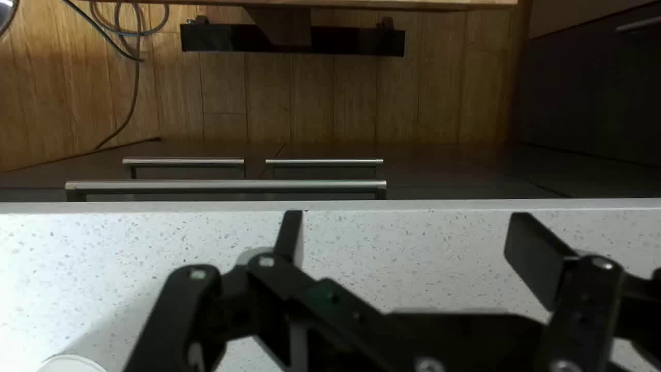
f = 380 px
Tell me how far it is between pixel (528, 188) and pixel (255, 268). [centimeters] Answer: Going straight from pixel (528, 188) to pixel (255, 268) covers 45.0 centimeters.
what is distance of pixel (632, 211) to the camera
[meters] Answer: The z-distance from the camera to pixel (632, 211) is 0.355 meters.
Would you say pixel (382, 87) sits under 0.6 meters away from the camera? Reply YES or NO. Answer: NO
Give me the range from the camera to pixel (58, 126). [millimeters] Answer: Seen from the camera, pixel (58, 126) lies at a depth of 1216 millimeters.
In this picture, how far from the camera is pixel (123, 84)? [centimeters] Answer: The depth of pixel (123, 84) is 119.3 centimeters.
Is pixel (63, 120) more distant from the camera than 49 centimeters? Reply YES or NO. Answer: YES
